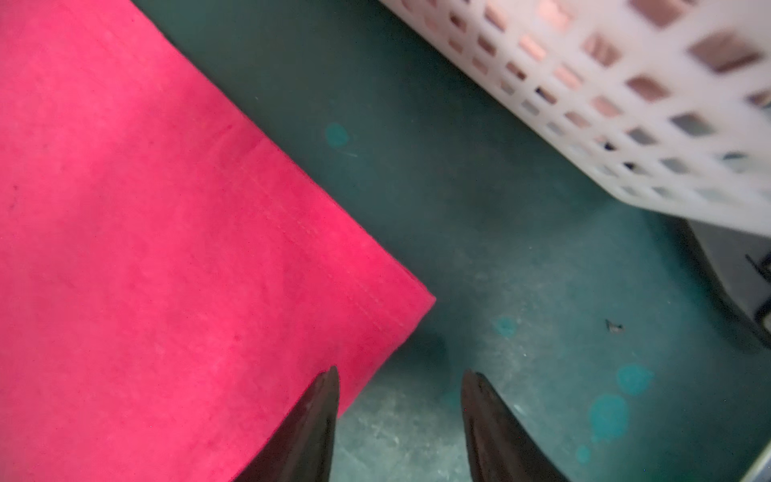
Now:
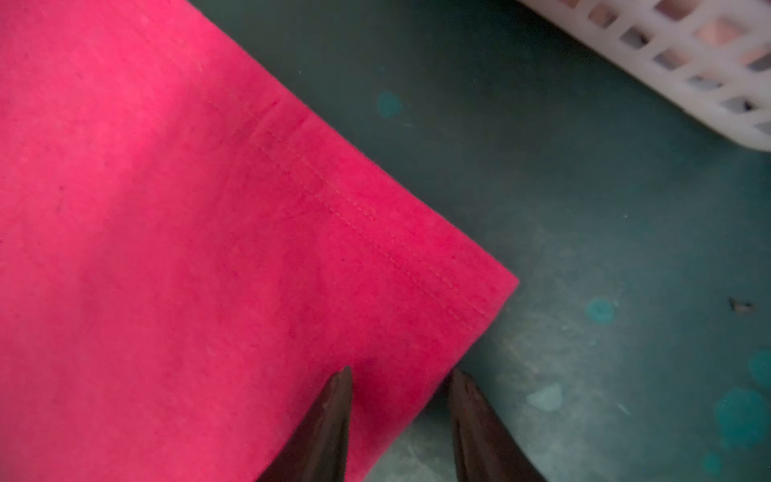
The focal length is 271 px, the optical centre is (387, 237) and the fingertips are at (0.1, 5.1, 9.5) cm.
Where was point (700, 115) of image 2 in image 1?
[587, 172]
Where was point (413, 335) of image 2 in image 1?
[343, 342]
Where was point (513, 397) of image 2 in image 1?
[429, 396]
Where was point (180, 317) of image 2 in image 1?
[131, 316]
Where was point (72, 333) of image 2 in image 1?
[24, 327]
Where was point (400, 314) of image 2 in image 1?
[333, 323]
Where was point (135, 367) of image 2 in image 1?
[87, 361]
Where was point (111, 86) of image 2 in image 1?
[71, 93]
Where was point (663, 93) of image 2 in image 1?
[560, 151]
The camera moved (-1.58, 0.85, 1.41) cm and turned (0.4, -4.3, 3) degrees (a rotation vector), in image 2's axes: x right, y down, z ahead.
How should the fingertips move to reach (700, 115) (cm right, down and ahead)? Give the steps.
Same point in image 1: (587, 172)
Lens distortion: small
Without the rotation = (587, 172) rotated by (-0.4, 4.3, -3) degrees = (616, 159)
Shift in x = 616 − 700 = -84 px
Pixels from centre = 616 − 387 = 229 px
Depth = (focal length × move right − pixels from centre × move ahead) / shift = (271 × (-1.58) − 229 × 1.41) / (-84) = (-428.18 − 322.89) / (-84) = -751.07 / (-84) = 8.9 cm
Right of the camera ≈ 10.4 cm
Down from the camera ≈ -3.8 cm
From the fingertips = (right, down, depth) − fingertips = (10.4, -3.8, 8.9) − (0.1, 5.1, 9.5) = (10.3, -8.9, -0.6) cm
Between the fingers? no
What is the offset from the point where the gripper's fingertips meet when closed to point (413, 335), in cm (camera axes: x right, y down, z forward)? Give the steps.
Same point in image 1: (343, 342)
Lens distortion: small
Without the rotation = (343, 342) rotated by (-0.4, 4.3, -3) degrees = (369, 345)
Shift in x = 369 − 413 = -44 px
Pixels from centre = 369 − 387 = -18 px
Depth = (focal length × move right − pixels from centre × move ahead) / shift = (271 × (-1.58) − (-18) × 1.41) / (-44) = (-428.18 − (-25.38)) / (-44) = -402.8 / (-44) = 9.2 cm
Right of the camera ≈ 0.9 cm
Down from the camera ≈ 3.1 cm
From the fingertips = (right, down, depth) − fingertips = (0.9, 3.1, 9.2) − (0.1, 5.1, 9.5) = (0.8, -2.0, -0.3) cm
Between the fingers? no
